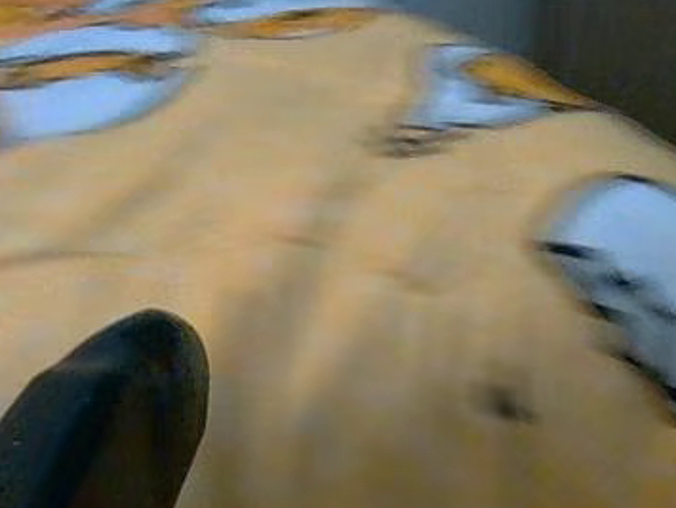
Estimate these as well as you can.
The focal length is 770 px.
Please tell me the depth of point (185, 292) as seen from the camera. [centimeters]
It's roughly 28.6cm from the lens.

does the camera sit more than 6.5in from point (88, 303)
yes

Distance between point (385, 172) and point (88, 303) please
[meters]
Estimated: 0.140m.

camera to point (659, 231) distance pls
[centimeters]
Point (659, 231) sits about 32.9cm away.

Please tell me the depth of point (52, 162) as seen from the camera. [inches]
The camera is 13.9in from point (52, 162).

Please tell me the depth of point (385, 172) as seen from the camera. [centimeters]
35.0cm, roughly.

